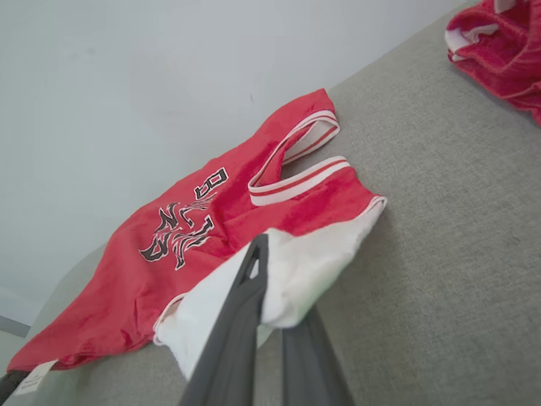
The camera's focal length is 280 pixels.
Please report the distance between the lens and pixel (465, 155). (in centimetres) Approximately 17.0 centimetres.
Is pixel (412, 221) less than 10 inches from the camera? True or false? True.
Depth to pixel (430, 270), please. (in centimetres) Approximately 14.0 centimetres.
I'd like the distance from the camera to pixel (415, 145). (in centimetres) Approximately 20.0 centimetres.
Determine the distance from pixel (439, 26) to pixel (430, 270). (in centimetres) Approximately 30.7 centimetres.
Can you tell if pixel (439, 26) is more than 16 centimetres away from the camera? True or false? True.
